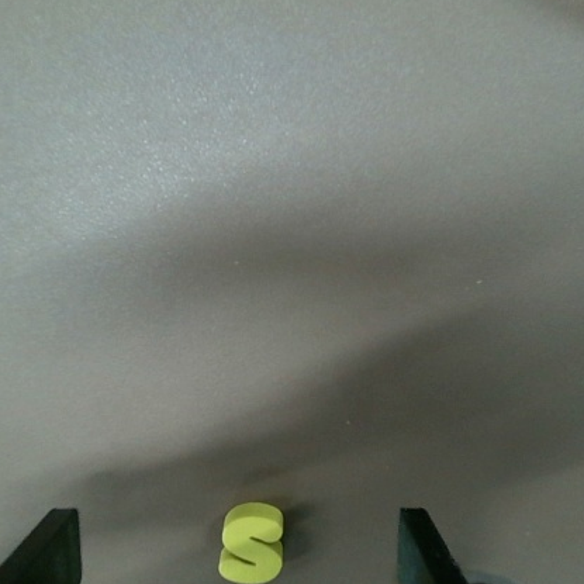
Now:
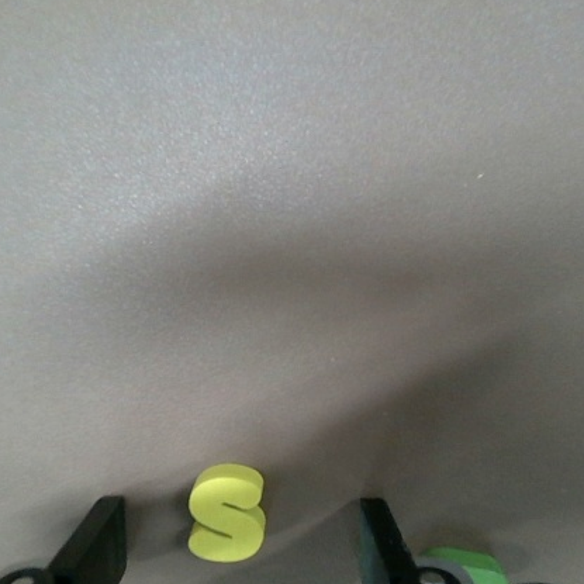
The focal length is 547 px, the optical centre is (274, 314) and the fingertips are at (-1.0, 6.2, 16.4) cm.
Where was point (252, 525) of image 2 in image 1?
[272, 555]
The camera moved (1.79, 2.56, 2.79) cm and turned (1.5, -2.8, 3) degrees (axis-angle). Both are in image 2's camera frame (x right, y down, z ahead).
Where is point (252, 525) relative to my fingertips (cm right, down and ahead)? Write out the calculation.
In image 1: (272, 555)
Lens distortion: small
With the camera's turn undone = (272, 555) rotated by (-1.5, 2.8, -3) degrees = (312, 572)
Disparity in x = 312 - 252 = 60 px
Pixels from centre = 312 - 274 = 38 px
Depth = (focal length * move right - pixels from centre * move ahead) / disparity = (547 * 1.79 - 38 * 2.79) / 60 = (979.13 - 106.02) / 60 = 873.11 / 60 = 14.6 cm
Right of the camera = (x - centre x) * depth / focal length = (252 - 274) * 14.6 / 547 = -0.6 cm
Down from the camera = (y - centre y) * depth / focal length = (525 - 314) * 14.6 / 547 = 5.6 cm
Offset = (right, down, depth) - fingertips = (-0.6, 5.6, 14.6) - (-1.0, 6.2, 16.4) = (0.4, -0.6, -1.8) cm
Between the fingers? yes
